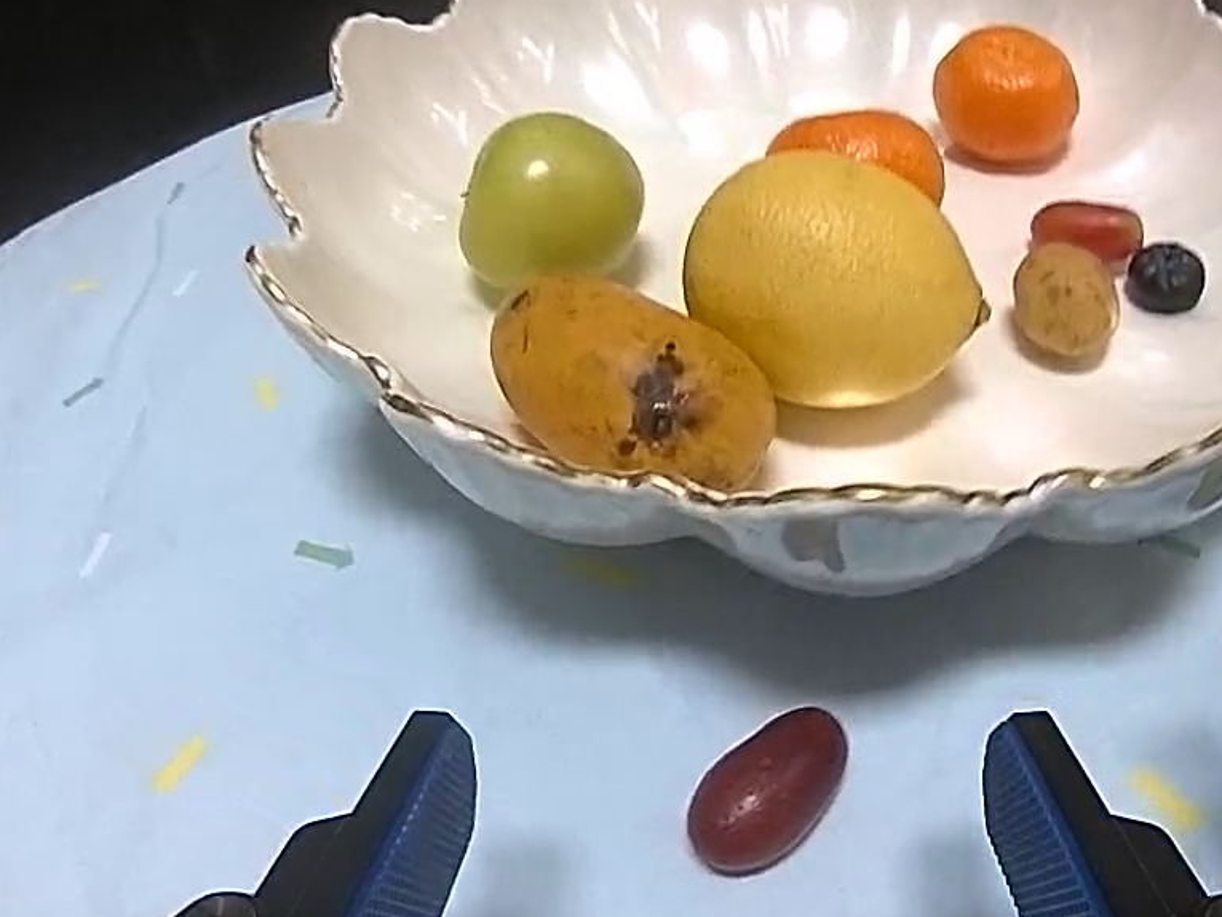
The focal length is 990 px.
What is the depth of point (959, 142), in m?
0.282
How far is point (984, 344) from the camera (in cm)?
23.3
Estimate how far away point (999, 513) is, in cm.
13.0
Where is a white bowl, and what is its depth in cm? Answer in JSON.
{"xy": [690, 34], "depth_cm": 30.9}
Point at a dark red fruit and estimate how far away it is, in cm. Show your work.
Location: (761, 799)
Opposite edges: (733, 746), (807, 835)
Span in the image = √((807 - 733)² + (835 - 746)²) = 116 px
True span ≈ 1.9 cm
Distance = focal length · true span / span in the image = 990 · 1.9 / 116 = 16.2 cm
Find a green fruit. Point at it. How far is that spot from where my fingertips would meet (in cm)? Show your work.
Where the fingertips would meet: at (725, 730), depth ≈ 13.1 cm
Green fruit: at (558, 186), depth ≈ 22.3 cm
Ahead = object depth - fingertip depth = 22.3 - 13.1 = 9.2 cm
Right of the fingertips ≈ -4.0 cm
Down from the fingertips ≈ -10.3 cm
Distance = √(ahead² + right² + down²) = √(9.2² + (-4.0)² + (-10.3)²) = 14.4 cm
